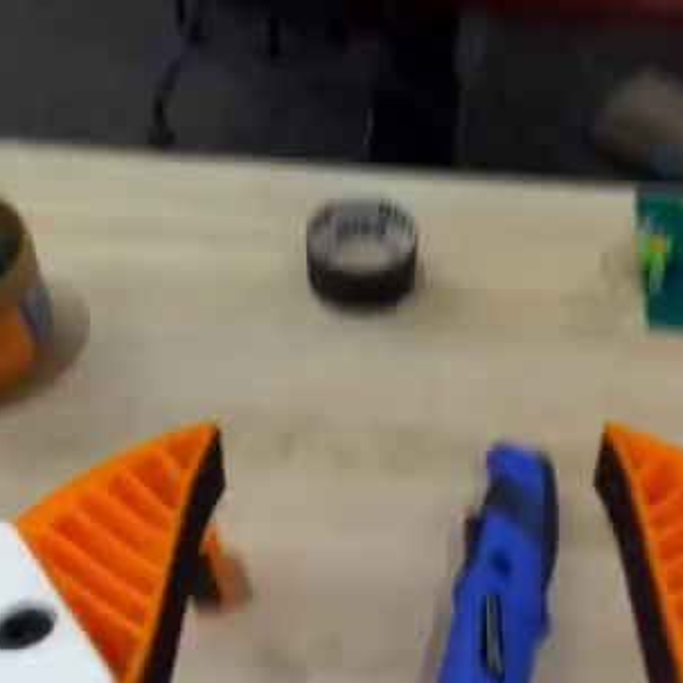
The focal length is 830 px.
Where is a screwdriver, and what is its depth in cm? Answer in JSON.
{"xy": [510, 530], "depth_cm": 47.7}
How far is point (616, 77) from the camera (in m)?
2.206
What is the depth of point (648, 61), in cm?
226.4
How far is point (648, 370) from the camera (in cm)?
60.0
